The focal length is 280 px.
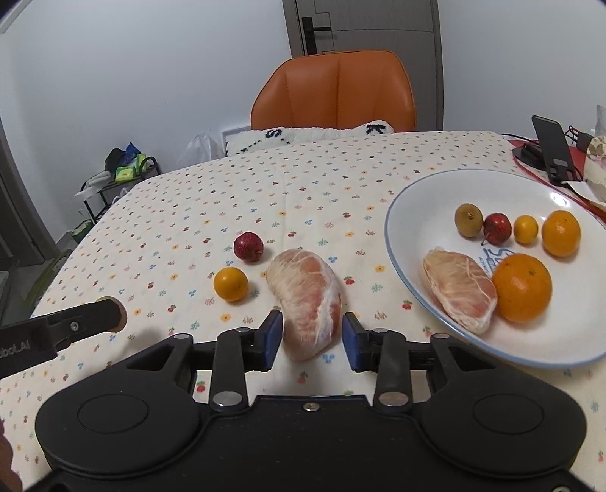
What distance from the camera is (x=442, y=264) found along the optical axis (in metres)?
0.17

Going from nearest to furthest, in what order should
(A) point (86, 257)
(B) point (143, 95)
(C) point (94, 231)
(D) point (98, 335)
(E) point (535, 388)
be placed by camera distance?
(E) point (535, 388)
(D) point (98, 335)
(A) point (86, 257)
(C) point (94, 231)
(B) point (143, 95)

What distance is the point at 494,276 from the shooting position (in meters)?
0.14

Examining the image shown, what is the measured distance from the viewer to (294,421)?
0.05m

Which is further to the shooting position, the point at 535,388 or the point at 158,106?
the point at 158,106

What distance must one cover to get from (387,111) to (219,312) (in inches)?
24.56

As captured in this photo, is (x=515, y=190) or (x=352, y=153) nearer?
(x=515, y=190)

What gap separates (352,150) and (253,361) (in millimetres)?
374

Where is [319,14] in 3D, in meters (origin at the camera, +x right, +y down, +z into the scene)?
(0.043, -1.284, 1.142)

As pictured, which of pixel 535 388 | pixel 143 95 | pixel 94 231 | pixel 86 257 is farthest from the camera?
pixel 143 95

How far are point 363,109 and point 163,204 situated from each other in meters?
0.56

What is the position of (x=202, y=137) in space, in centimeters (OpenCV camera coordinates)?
(-61.0, -62.2, 140.5)

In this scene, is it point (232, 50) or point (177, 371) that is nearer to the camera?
point (177, 371)

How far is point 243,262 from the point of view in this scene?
23.5 centimetres

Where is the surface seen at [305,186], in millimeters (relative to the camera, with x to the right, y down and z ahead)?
(-7, -75, 329)

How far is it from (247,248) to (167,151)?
5.836ft

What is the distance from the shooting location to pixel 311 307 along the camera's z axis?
0.476 feet

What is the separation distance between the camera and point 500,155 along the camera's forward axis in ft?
1.14

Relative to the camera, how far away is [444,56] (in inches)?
48.62

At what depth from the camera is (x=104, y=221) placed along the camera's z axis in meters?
0.36

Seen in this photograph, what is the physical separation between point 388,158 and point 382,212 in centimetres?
14.5

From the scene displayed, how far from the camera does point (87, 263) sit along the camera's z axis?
279 mm

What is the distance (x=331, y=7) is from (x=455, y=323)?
66.42 inches
